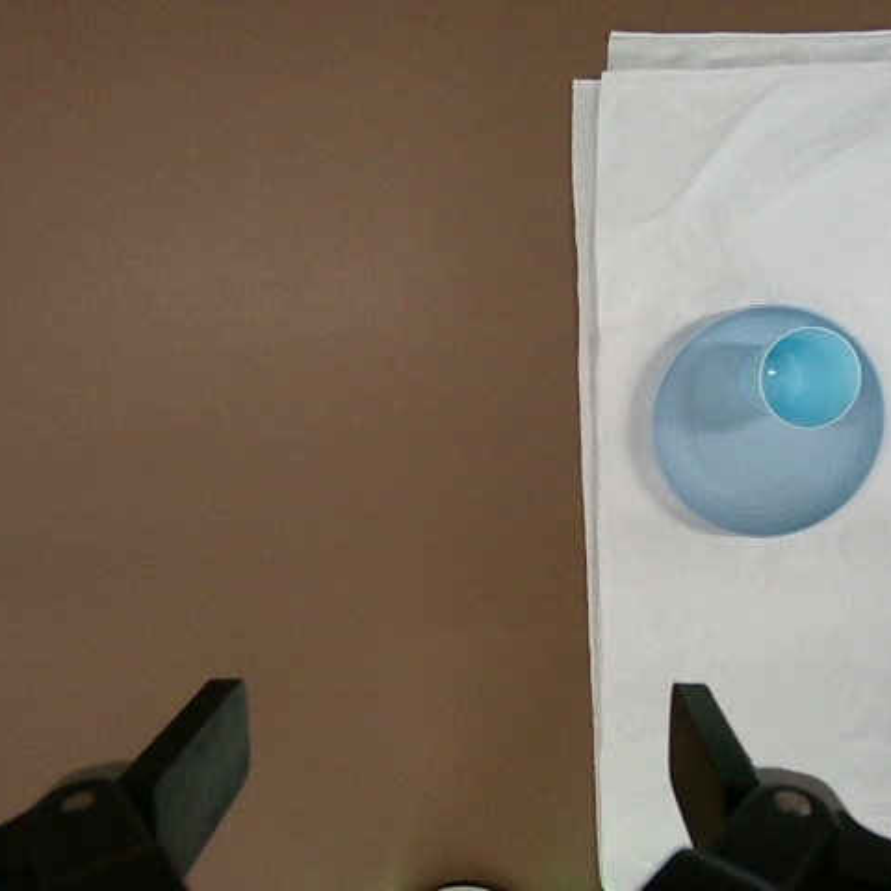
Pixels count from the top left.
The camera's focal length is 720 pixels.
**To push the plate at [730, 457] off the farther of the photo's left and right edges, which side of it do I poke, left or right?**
Right

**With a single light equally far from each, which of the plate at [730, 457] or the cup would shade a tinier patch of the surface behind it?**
The cup

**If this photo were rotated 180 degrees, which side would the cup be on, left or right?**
Left

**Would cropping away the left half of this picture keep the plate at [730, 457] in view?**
Yes

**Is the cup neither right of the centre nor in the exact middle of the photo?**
No

